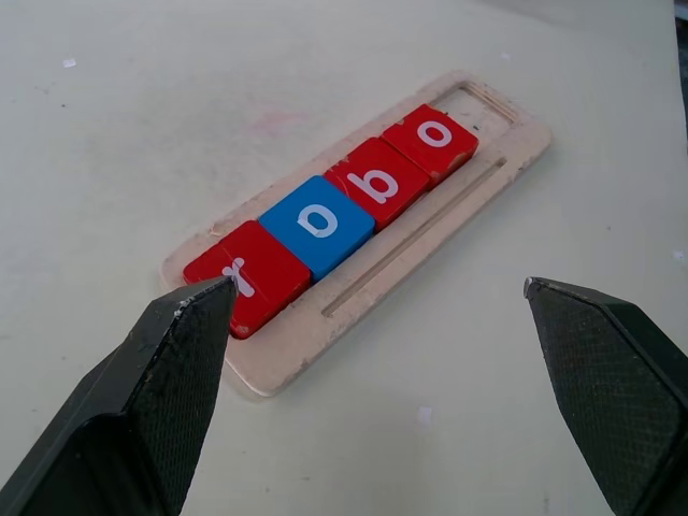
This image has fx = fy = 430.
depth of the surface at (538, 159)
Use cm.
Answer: Relative to the camera, the surface at (538, 159) sits at a depth of 19.4 centimetres.
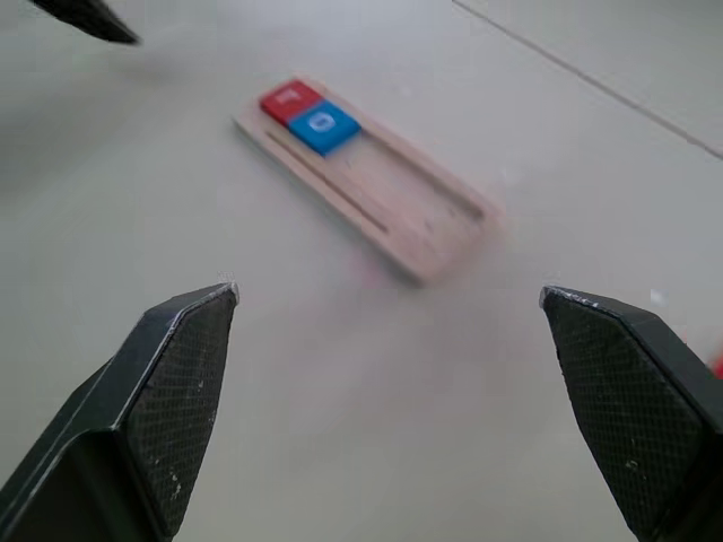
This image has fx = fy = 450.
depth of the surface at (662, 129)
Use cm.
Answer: Relative to the camera, the surface at (662, 129) sits at a depth of 24.3 centimetres.
